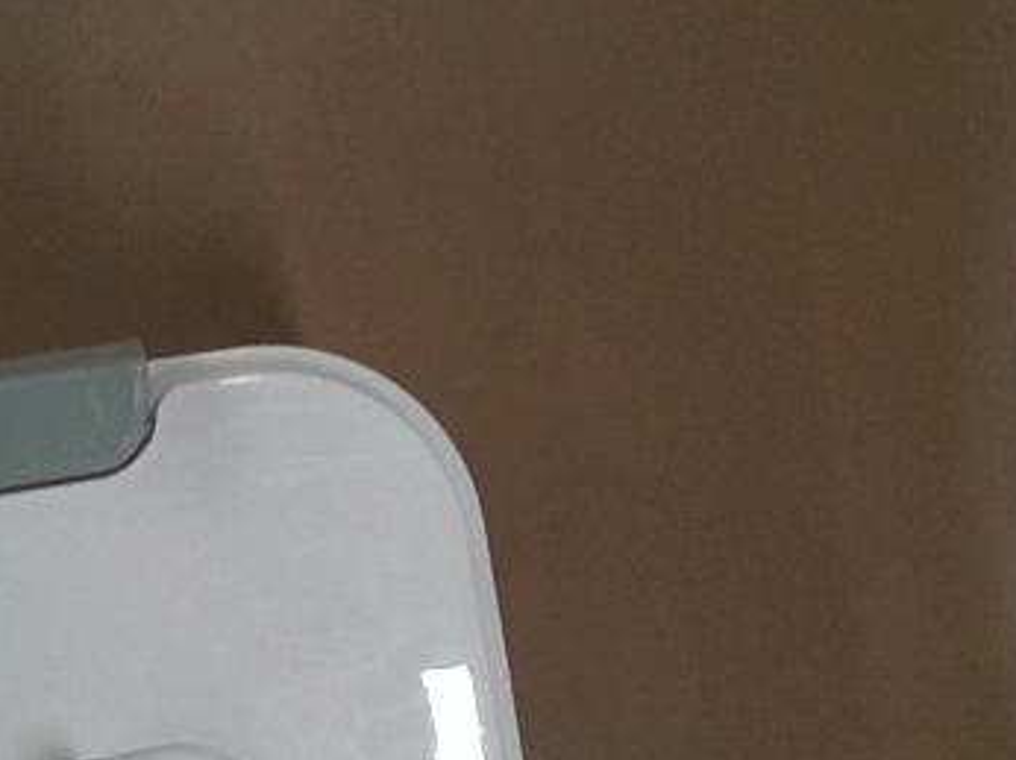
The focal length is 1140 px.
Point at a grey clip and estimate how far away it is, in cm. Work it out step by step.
Position in the image: (7, 426)
Opposite edges: (15, 361), (33, 486)
Apparent size = sqrt((33 - 15)^2 + (486 - 361)^2) = 126 px
Physical size: about 3.2 cm
Depth = focal length * physical size / apparent size = 1140 * 3.2 / 126 = 29.0 cm
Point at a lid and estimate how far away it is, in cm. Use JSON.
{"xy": [183, 705], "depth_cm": 30.9}
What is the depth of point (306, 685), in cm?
31.5
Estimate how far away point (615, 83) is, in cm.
48.4
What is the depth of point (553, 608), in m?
0.489
